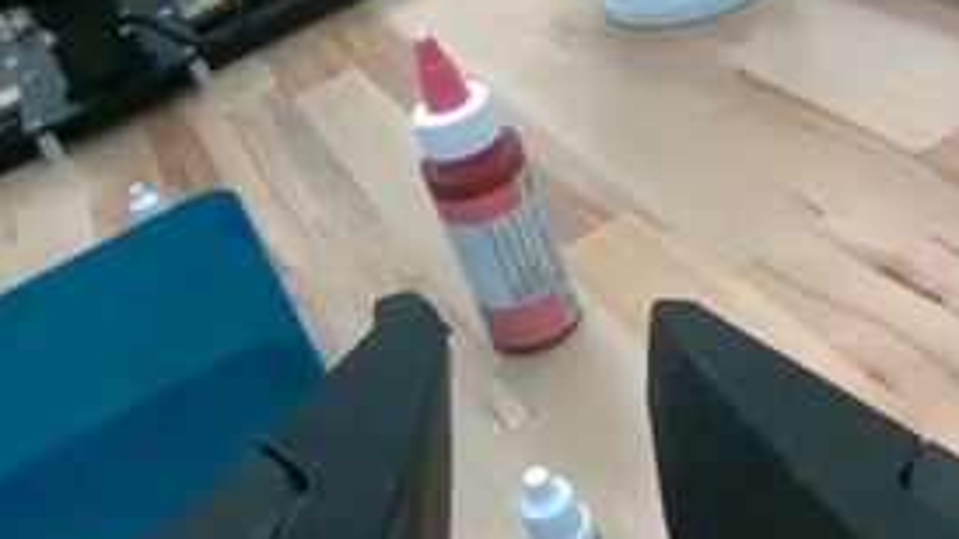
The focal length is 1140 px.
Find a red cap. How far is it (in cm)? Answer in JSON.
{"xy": [432, 68], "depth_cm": 36.7}
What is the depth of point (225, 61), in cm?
77.0
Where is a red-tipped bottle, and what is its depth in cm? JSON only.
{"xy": [481, 176], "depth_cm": 37.0}
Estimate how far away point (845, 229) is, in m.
0.403
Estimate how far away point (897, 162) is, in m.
0.426
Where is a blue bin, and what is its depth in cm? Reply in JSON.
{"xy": [22, 439], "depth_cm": 44.8}
